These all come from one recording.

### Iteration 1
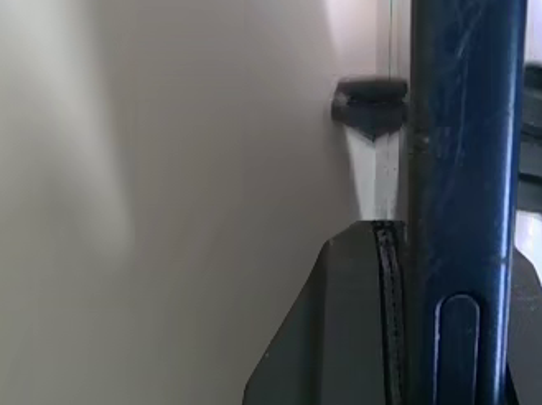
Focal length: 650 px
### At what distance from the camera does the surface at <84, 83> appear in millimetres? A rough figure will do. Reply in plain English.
In camera coordinates, the surface at <84, 83> has a depth of 93 millimetres.

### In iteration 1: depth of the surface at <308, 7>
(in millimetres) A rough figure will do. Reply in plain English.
The surface at <308, 7> is at a depth of 143 millimetres.

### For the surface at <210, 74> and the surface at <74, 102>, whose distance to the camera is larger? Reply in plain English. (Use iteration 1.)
Looking at the surface at <210, 74> and the surface at <74, 102>, the one further back is the surface at <210, 74>.


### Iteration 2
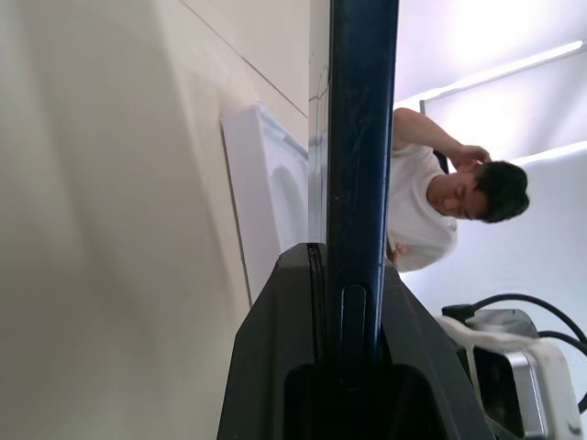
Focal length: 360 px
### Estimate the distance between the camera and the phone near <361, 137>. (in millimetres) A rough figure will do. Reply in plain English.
From the viewpoint of this photo, the phone near <361, 137> is 58 millimetres away.

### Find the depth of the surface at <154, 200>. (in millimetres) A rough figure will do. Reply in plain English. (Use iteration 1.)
From the lens, the surface at <154, 200> is about 99 millimetres away.

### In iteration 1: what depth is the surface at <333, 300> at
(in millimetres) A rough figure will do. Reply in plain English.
The camera's distance to the surface at <333, 300> comes out to 71 millimetres.

